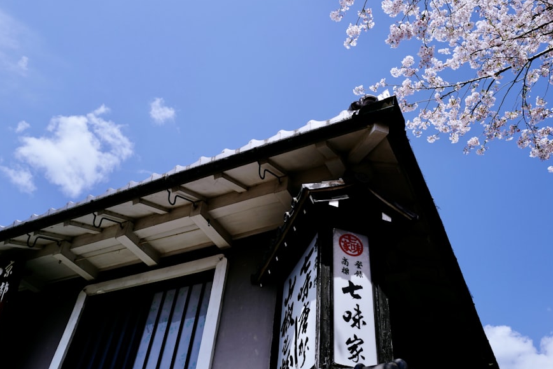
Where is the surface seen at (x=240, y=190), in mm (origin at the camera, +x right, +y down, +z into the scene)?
(-537, 85, 6714)

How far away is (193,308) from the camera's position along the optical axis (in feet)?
23.0

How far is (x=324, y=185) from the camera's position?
5.37m

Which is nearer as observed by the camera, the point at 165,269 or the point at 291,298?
the point at 291,298

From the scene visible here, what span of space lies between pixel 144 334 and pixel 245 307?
2.00 metres

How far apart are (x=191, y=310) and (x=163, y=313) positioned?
560mm

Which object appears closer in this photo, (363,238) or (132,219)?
(363,238)

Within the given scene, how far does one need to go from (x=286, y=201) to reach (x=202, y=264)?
6.15 feet

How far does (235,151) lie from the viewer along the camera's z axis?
241 inches

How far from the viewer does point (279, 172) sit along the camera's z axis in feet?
21.0

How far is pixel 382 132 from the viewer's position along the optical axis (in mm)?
5445

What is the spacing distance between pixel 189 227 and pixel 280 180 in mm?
1888

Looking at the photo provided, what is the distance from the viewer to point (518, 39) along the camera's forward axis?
25.3 feet

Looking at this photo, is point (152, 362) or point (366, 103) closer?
point (366, 103)

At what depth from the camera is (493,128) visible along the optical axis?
29.6 feet

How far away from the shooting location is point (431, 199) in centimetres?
632

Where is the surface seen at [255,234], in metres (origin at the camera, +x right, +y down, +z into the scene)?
(-0.34, 0.80, 7.19)

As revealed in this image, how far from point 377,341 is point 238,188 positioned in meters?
3.04

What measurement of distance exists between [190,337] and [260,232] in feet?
6.19

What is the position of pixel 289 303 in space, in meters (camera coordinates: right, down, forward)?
(0.17, 1.50, 5.64)

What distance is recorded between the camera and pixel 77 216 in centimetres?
718
